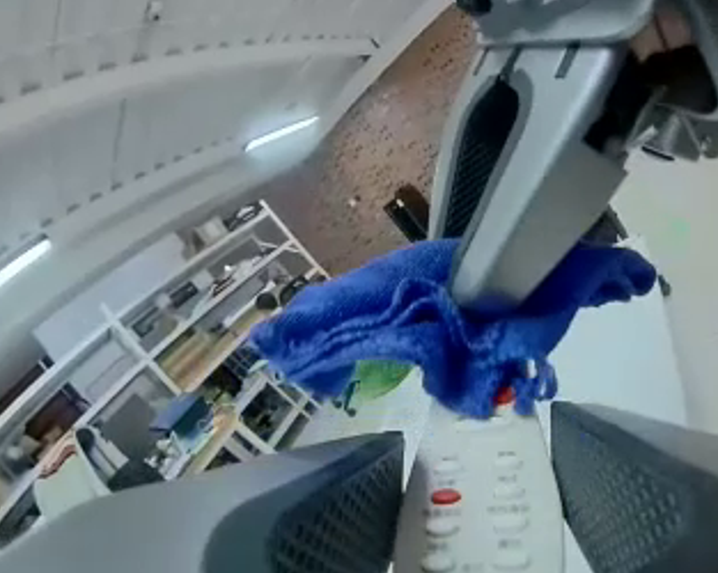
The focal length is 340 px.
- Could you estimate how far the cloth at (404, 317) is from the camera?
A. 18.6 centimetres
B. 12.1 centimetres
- B.
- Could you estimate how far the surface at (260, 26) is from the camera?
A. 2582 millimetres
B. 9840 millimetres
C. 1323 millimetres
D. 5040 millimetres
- A.
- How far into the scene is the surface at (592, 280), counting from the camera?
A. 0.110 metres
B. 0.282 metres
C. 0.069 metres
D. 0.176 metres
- A.
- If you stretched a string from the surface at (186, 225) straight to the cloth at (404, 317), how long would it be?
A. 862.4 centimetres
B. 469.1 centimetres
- B.
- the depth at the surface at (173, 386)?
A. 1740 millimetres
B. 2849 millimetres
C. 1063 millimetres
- B.
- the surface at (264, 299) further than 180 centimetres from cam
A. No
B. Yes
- B.
